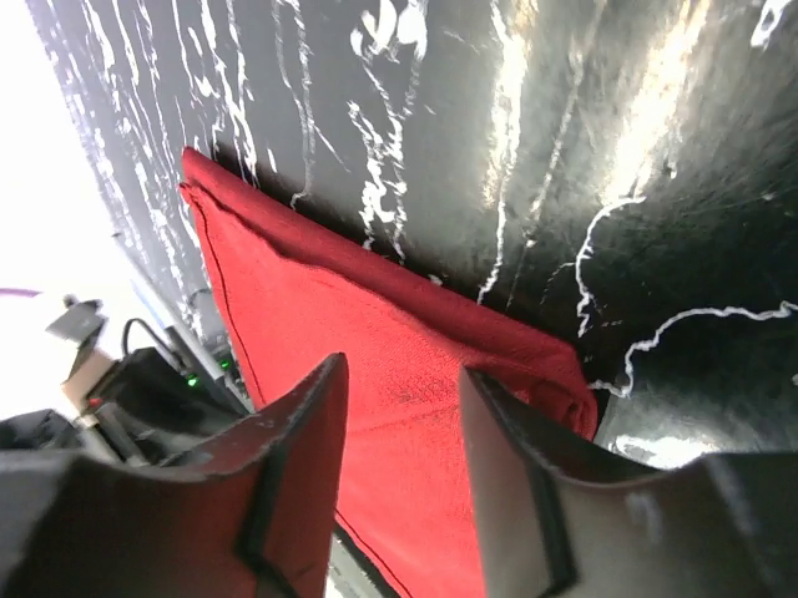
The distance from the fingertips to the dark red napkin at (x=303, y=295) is 8 centimetres.
